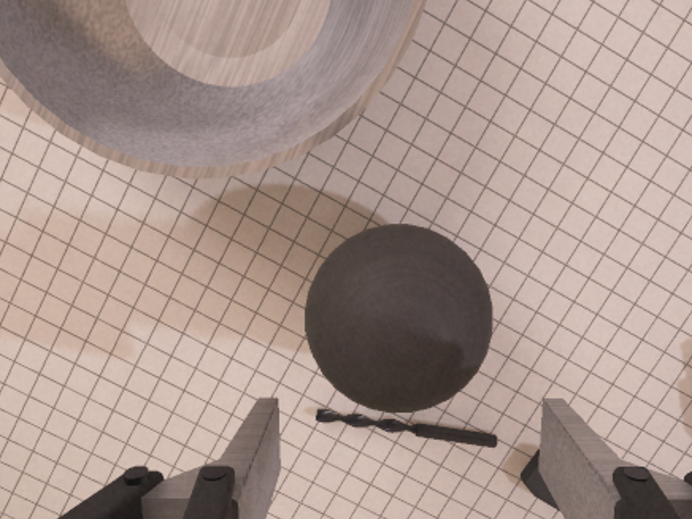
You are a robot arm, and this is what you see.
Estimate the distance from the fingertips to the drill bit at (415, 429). 0.055 m
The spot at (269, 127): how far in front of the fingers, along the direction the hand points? 0.034 m
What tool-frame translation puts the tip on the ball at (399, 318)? 0.003 m to the left, 0.033 m up, 0.003 m back
